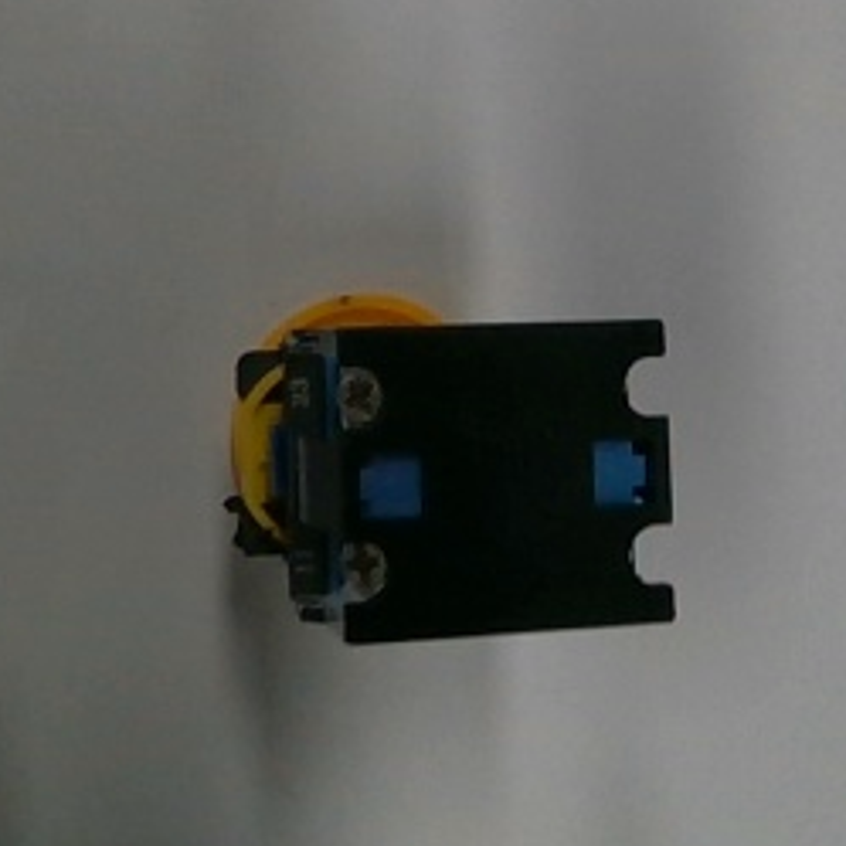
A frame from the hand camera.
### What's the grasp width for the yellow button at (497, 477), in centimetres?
2.8 cm

